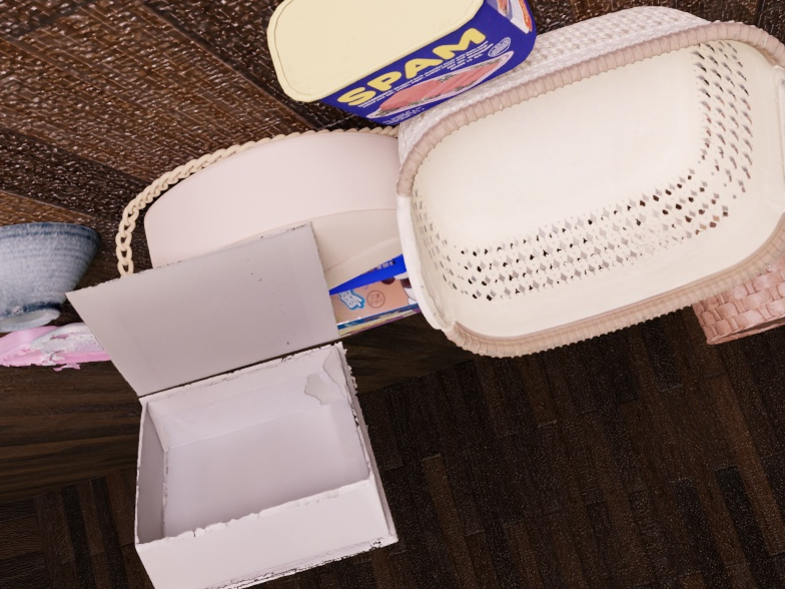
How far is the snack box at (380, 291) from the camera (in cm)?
97.8
